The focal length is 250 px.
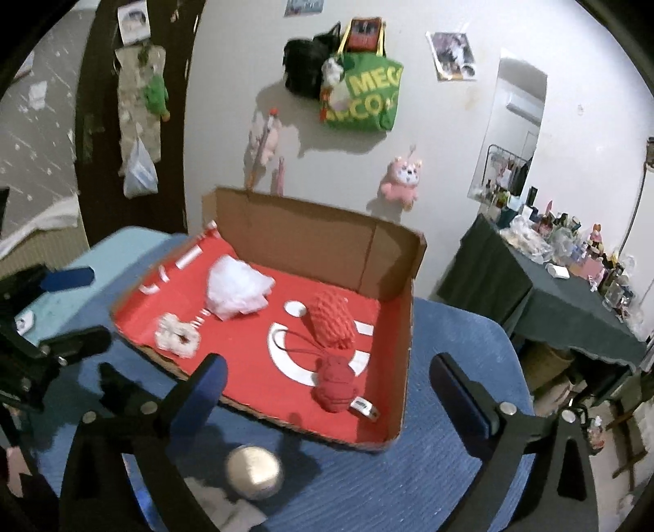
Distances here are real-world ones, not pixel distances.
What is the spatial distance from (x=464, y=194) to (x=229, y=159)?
4.374 ft

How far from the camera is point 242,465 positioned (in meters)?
0.135

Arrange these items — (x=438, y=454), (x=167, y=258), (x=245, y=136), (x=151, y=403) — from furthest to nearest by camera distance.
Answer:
(x=245, y=136), (x=167, y=258), (x=438, y=454), (x=151, y=403)

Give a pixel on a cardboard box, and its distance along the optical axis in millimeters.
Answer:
(310, 237), 392 millimeters

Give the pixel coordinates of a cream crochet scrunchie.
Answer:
[176, 337]

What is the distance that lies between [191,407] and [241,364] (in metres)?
0.226

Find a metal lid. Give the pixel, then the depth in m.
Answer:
[254,472], 0.132 m

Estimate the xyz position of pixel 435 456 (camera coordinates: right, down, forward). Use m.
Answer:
(0.122, 0.195, 0.216)

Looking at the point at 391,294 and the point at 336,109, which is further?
the point at 336,109

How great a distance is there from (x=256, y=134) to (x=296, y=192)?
1.319 feet

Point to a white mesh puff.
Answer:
(235, 290)

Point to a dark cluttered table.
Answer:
[572, 303]

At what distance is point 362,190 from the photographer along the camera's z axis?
1212 millimetres

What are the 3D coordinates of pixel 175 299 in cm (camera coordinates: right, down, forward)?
(-22.9, 2.3, 32.7)

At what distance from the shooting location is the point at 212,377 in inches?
3.49

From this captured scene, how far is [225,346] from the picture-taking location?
0.297 metres

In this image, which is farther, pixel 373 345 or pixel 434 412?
pixel 373 345

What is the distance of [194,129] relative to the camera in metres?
1.217

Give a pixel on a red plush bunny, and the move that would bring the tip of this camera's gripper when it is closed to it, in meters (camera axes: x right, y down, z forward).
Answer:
[333, 388], offset (0.005, 0.073, 0.119)

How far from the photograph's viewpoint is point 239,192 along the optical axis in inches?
14.94

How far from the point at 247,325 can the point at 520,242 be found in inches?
38.49

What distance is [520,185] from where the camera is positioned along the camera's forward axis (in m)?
0.927

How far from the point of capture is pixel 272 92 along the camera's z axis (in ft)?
3.312
